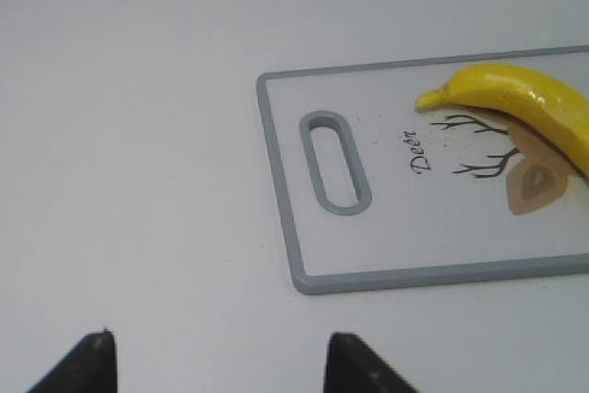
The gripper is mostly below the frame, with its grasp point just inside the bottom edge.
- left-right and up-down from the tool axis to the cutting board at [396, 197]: right: 5.1 inches, then down: 2.3 inches
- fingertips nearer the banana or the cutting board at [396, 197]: cutting board
